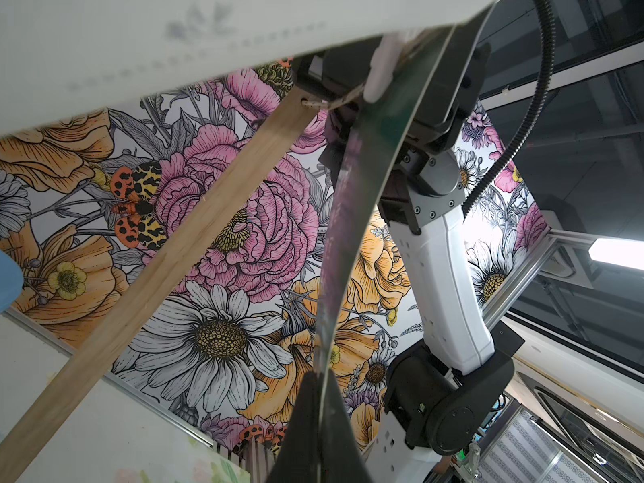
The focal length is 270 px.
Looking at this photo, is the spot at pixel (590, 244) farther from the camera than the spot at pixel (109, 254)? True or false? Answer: true
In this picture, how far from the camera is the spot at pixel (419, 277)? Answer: 27.9 cm
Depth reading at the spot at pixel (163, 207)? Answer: 51.8 cm
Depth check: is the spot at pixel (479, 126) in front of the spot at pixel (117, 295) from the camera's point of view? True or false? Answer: false
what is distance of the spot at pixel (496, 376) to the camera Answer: 30.8 cm
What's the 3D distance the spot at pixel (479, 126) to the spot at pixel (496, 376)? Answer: 60.3 cm
